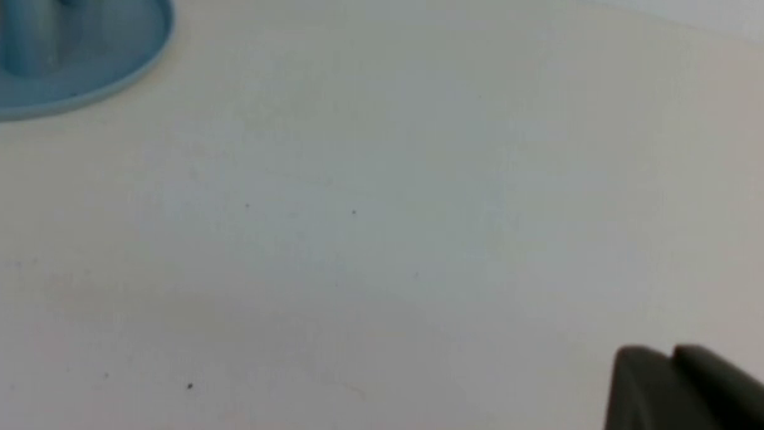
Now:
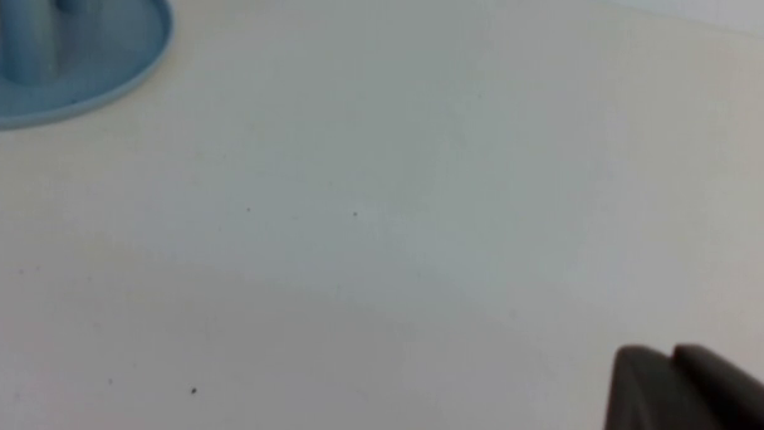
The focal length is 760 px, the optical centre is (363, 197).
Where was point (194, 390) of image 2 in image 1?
[190, 385]
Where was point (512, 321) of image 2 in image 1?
[509, 322]
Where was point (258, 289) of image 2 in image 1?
[255, 286]
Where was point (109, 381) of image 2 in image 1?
[105, 375]
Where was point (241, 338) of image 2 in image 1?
[238, 334]
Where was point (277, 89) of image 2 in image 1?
[277, 86]
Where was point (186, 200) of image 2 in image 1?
[185, 195]
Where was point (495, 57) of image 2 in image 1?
[496, 58]
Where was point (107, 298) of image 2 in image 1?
[104, 292]
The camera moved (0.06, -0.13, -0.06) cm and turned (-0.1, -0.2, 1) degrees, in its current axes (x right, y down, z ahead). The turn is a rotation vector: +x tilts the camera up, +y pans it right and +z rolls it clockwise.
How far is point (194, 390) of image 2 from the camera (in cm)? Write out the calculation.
Match in image 1: (190, 385)
Lens distortion: small
With the camera's turn undone = (190, 385) rotated by (0.1, 0.2, -1) degrees = (196, 386)
Parallax in y = 386 − 390 = -4 px, too small to triangulate
Depth ≈ 26.8 cm
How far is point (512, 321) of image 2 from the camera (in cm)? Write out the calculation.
Match in image 1: (509, 322)
Lens distortion: small
With the camera's turn undone = (509, 322) rotated by (0.1, 0.2, -1) degrees = (514, 318)
Parallax in y = 318 − 321 = -3 px, too small to triangulate
Depth ≈ 31.8 cm
